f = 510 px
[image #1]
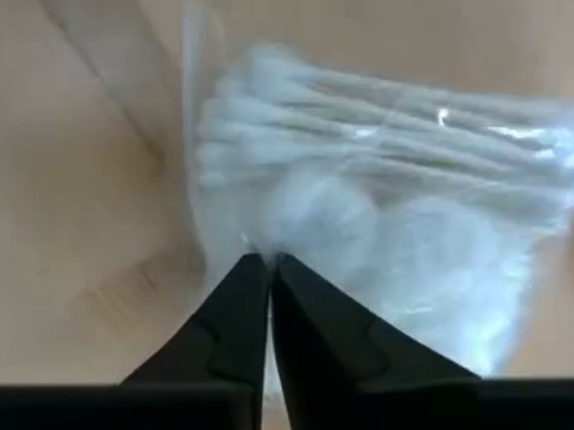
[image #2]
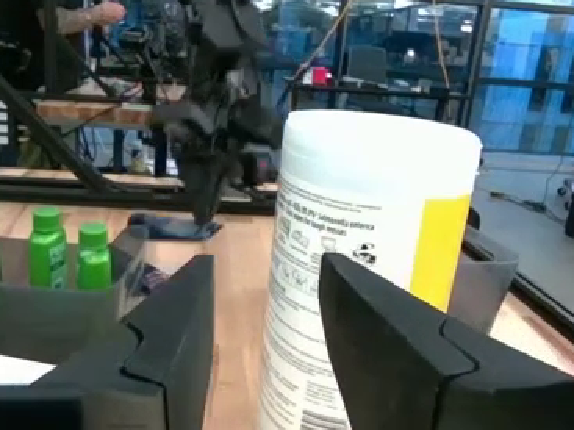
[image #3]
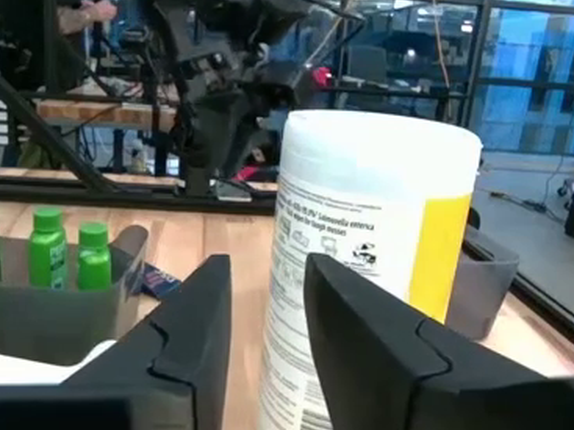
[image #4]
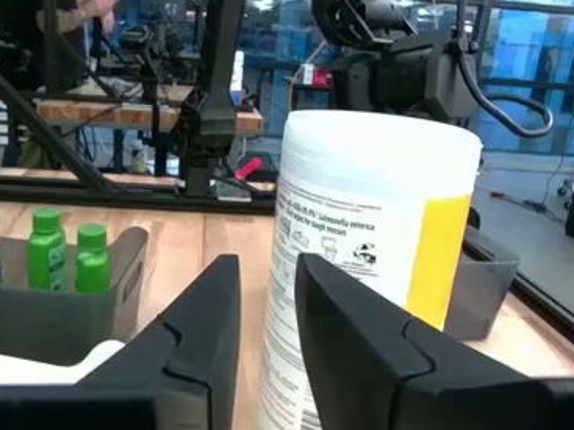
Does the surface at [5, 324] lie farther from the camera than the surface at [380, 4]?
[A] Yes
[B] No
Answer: B
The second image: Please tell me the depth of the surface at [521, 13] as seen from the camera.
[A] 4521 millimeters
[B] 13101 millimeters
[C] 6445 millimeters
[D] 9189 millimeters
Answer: A
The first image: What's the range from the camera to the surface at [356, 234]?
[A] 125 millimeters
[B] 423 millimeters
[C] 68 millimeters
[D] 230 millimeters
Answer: A
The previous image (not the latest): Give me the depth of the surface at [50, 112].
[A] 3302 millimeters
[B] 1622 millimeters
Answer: B
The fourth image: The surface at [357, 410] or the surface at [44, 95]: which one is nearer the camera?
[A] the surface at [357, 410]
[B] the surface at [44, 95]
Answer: A
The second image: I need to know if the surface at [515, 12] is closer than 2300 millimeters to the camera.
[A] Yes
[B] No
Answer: B
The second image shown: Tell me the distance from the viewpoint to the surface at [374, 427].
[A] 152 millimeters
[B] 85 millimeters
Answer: B
